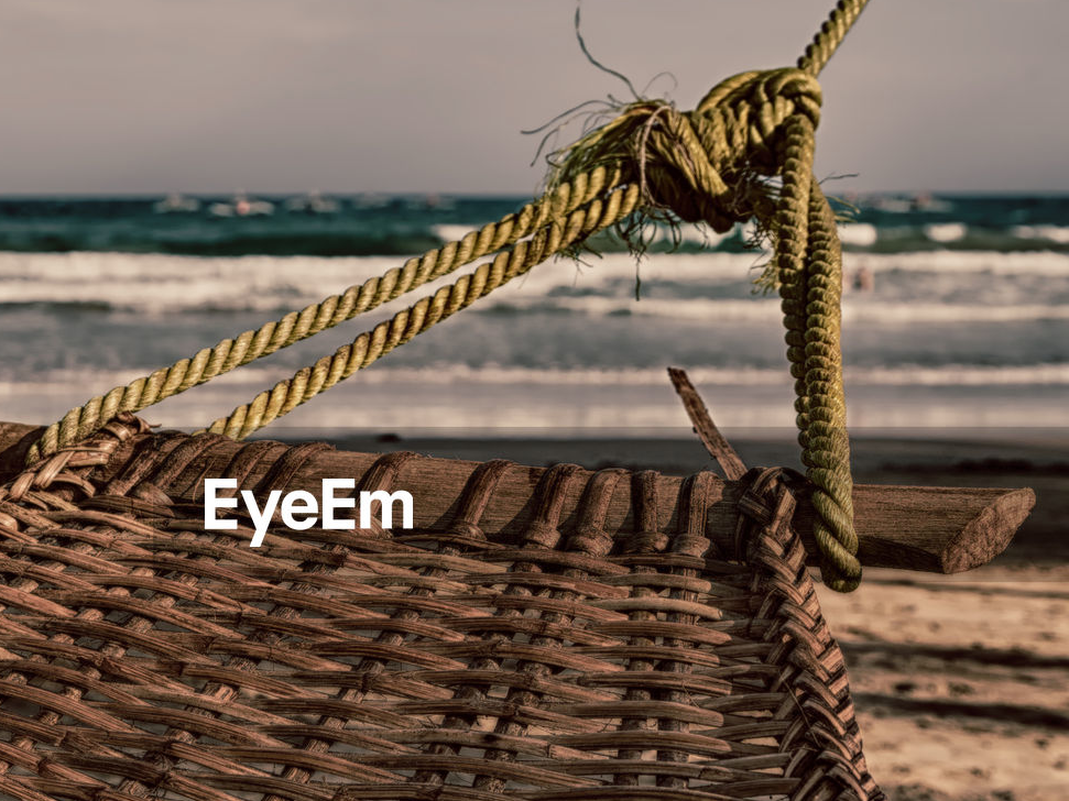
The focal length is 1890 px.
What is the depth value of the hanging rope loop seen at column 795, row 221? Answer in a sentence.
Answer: I'd say 1193 millimeters.
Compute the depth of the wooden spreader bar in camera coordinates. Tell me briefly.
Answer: 1182 millimeters.
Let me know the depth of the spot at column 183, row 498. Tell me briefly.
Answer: Roughly 1240 millimeters from the viewpoint.
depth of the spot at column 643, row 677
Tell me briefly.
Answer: Close to 1029 millimeters.
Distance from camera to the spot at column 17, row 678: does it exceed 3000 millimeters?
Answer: Nope.
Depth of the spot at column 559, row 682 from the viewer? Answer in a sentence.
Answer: Its depth is about 1046 millimeters.
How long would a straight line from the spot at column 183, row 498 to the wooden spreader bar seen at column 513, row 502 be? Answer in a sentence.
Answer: It comes to 220 millimeters.
